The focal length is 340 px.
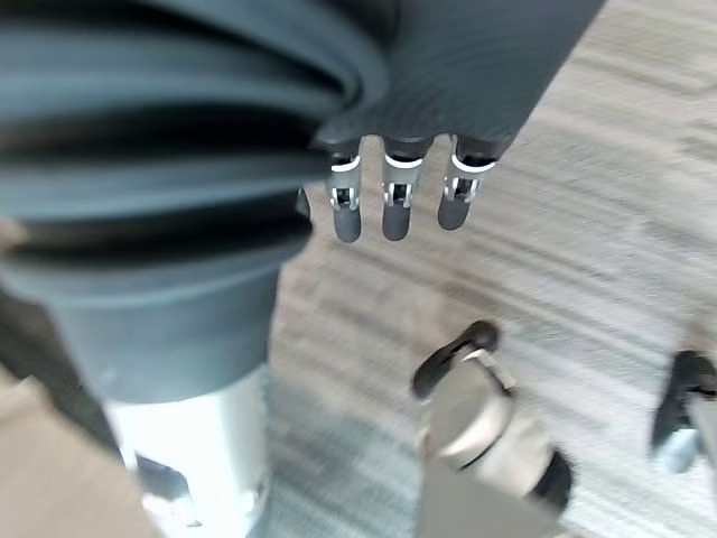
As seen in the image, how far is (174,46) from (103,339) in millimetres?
51

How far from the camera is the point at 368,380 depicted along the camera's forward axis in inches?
25.91

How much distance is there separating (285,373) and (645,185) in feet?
2.35

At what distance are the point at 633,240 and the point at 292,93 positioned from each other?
66.1 centimetres

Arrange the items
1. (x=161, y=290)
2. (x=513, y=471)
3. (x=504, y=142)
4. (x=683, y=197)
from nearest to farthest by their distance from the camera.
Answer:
(x=161, y=290), (x=504, y=142), (x=513, y=471), (x=683, y=197)

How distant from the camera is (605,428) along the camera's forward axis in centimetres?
55.5

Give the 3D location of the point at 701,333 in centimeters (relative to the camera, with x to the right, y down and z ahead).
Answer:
(55.0, 8.0, 51.9)

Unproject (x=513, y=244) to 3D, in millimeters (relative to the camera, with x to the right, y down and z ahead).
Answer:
(279, -63, 576)

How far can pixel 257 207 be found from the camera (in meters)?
0.06

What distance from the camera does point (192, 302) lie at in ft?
0.20

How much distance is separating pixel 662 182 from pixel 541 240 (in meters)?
0.19

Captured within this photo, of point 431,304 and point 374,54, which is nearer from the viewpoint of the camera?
point 374,54

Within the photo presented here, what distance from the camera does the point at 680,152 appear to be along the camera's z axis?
0.51 metres

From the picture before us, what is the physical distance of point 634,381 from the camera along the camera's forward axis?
1.782ft

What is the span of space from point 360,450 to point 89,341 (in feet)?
2.27

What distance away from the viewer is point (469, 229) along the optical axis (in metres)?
0.59

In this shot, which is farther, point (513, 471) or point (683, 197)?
point (683, 197)

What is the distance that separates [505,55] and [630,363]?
0.66m

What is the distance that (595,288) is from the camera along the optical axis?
21.55 inches

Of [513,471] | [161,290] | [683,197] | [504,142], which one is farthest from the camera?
[683,197]

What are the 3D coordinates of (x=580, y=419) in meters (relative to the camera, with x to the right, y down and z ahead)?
(0.386, 0.230, 0.564)

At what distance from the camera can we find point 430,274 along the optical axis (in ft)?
2.02

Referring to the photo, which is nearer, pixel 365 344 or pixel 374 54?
pixel 374 54
